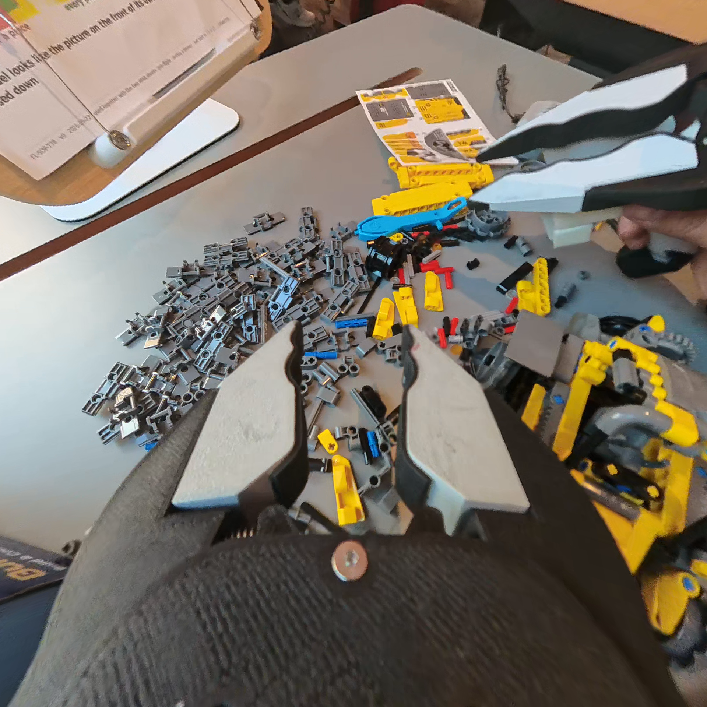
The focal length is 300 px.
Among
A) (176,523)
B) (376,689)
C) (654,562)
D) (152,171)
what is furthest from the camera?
(152,171)

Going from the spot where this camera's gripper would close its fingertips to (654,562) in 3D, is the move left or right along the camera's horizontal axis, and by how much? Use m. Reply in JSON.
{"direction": "right", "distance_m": 0.126}

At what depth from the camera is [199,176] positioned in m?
0.309

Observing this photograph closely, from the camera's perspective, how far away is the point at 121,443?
0.194 meters

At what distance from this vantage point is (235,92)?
37.8cm

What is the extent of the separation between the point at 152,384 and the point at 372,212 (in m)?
0.236

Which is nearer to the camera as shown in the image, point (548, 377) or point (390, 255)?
point (548, 377)

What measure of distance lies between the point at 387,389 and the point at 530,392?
3.48 inches

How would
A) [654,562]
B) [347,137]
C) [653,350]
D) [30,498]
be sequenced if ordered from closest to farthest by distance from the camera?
[654,562] → [653,350] → [30,498] → [347,137]

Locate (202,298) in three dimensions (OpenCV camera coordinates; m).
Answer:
(-0.118, -0.043, 0.232)

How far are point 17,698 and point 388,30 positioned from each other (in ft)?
2.260

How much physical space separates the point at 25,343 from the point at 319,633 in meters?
0.310

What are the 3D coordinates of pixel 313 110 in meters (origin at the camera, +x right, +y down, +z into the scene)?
(-0.049, -0.296, 0.361)

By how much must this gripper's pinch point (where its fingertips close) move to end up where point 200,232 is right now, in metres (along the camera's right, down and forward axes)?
(-0.141, -0.097, 0.123)

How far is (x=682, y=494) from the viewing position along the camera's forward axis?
0.427 feet

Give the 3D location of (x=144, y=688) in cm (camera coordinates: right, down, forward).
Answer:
(-2.7, 4.3, 3.8)

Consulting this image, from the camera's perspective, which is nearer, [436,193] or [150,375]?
[150,375]

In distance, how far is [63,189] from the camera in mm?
201

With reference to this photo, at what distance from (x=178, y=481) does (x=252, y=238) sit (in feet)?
0.826

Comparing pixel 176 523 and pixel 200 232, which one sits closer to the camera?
pixel 176 523

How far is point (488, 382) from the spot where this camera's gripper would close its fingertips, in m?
0.098

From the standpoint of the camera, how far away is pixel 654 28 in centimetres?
33.3

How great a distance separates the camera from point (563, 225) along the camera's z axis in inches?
7.41

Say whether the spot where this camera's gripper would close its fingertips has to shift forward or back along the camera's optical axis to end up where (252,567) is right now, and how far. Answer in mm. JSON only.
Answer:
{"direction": "back", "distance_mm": 103}

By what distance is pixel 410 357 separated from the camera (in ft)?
0.349

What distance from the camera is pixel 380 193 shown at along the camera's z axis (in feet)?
0.972

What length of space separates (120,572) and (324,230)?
271 mm
